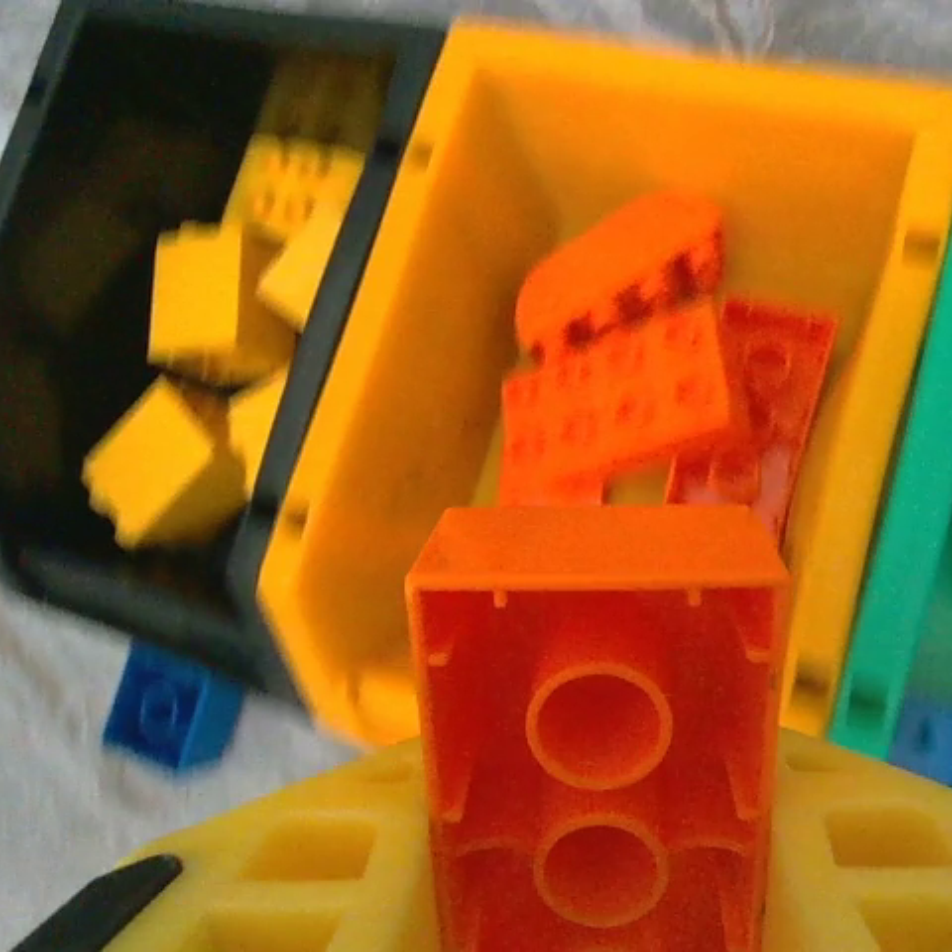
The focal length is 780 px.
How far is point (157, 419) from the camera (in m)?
0.238
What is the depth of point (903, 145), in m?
0.159
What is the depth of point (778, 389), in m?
0.212
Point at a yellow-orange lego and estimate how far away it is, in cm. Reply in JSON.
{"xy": [161, 475], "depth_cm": 23.4}
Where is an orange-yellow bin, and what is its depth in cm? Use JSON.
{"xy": [832, 169], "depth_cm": 17.5}
